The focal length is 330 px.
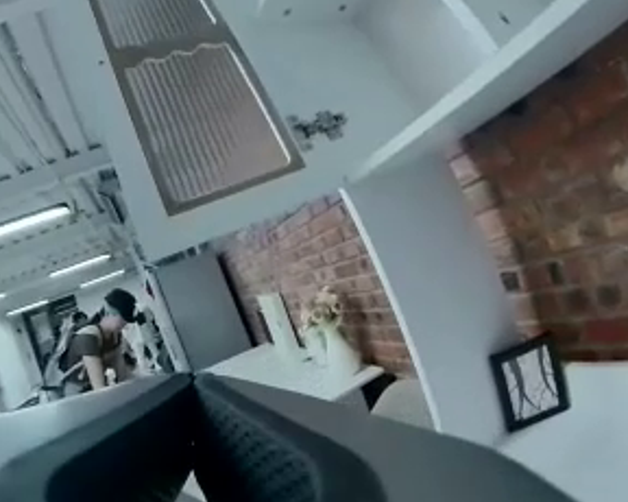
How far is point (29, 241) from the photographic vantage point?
2801mm

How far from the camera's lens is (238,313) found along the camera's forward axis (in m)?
2.456

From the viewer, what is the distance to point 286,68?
492mm

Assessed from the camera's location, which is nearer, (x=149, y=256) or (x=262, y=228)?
(x=149, y=256)

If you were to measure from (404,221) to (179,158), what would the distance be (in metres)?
0.347

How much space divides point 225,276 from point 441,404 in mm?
2167

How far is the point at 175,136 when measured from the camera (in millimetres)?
403

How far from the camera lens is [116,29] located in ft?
1.291

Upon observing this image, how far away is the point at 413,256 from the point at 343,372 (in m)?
0.764

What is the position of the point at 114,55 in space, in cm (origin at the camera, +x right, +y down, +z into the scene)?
(-28.7, -30.3, 38.6)

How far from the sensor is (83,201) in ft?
10.013

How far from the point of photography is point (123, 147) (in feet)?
1.224

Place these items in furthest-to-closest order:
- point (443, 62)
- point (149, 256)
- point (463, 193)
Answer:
point (463, 193) → point (443, 62) → point (149, 256)

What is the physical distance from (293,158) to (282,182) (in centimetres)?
4.2

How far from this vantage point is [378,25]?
1.869ft

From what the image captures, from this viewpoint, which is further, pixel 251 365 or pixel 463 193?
pixel 251 365

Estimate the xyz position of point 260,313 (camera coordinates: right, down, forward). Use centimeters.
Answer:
(-32.6, 40.0, 210.2)

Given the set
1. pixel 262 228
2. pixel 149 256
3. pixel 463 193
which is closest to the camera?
pixel 149 256

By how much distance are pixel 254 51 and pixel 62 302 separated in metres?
3.899

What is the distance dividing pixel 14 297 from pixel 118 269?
53.54 inches

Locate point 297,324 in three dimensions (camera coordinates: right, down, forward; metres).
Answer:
(-0.073, 0.367, 1.689)

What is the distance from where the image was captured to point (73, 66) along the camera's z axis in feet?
5.050

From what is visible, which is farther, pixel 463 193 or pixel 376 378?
pixel 376 378
